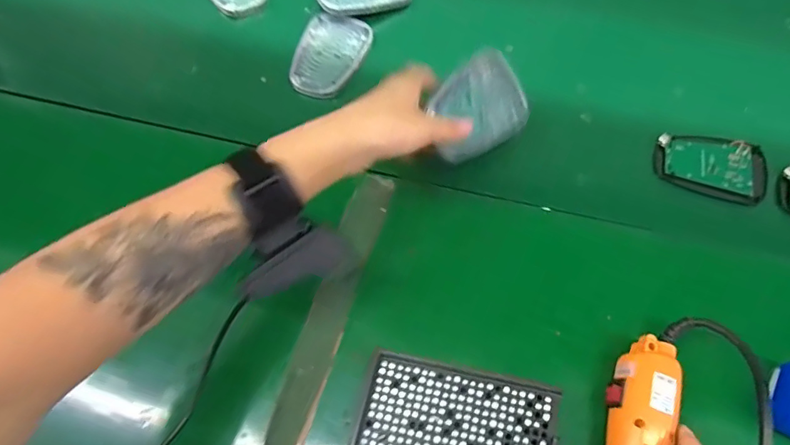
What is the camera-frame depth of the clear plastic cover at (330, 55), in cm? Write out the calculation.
Edge pixels: (348, 17), (308, 96)
True size across the line of sight ~ 9.2 cm
Size in the image = sqrt((348 - 308)**2 + (96 - 17)**2) = 89 px
Focal length ~ 470 px
Distance from the camera = focal length * true size / size in the image = 470 * 9.2 / 89 = 48.6 cm
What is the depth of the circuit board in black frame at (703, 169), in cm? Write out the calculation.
Edge pixels: (652, 154), (767, 181)
True size across the line of sight ~ 10.9 cm
Size in the image = sqrt((767 - 652)**2 + (181 - 154)**2) = 118 px
Distance from the camera = focal length * true size / size in the image = 470 * 10.9 / 118 = 43.4 cm
